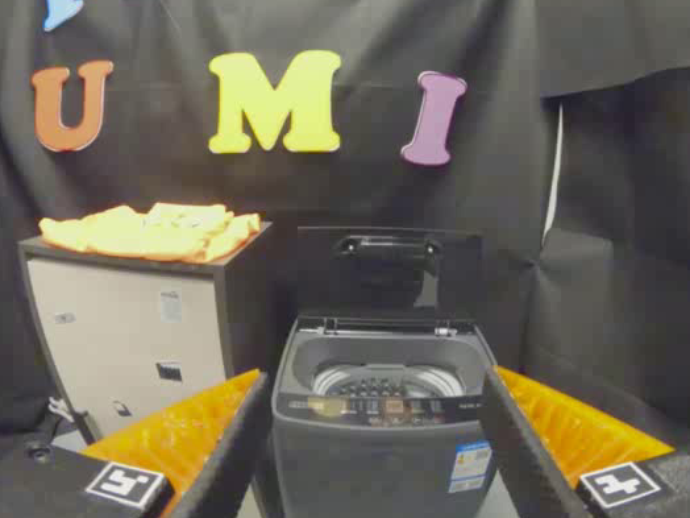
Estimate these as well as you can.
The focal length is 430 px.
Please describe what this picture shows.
The picture shows an open top-loading washing machine beside a cabinet with orange fabric on top, set against black cloth with colourful letters, with two orange gripper fingers in the foreground.
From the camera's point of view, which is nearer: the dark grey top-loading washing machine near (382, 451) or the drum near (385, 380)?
the dark grey top-loading washing machine
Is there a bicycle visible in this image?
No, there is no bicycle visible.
